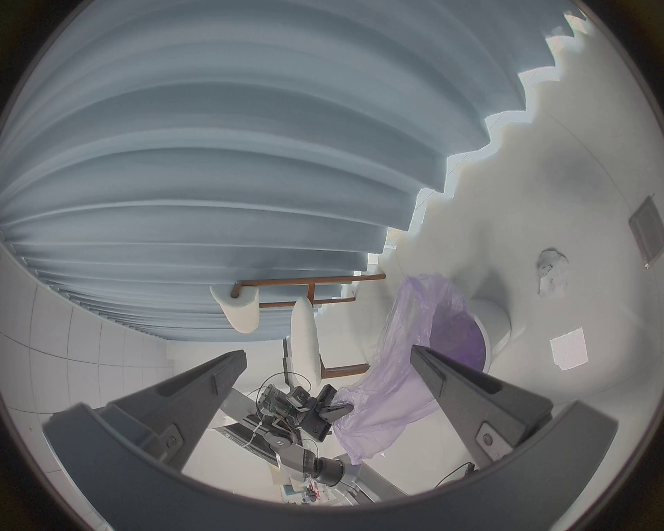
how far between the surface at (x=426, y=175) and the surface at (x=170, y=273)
~46.6 inches

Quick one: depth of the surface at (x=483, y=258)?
~17.4 inches

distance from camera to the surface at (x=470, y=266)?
~19.0 inches

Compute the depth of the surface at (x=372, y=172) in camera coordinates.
~20.1 inches

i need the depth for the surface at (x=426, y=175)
~19.1 inches

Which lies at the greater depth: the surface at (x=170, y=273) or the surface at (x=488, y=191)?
the surface at (x=170, y=273)

